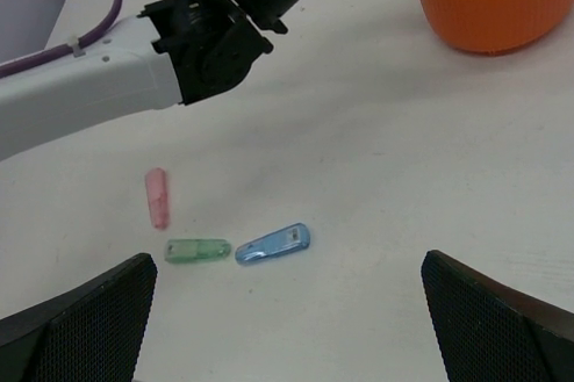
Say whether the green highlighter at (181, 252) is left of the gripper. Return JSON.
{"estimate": true}
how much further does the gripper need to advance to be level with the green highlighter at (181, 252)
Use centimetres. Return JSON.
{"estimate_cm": 20.3}
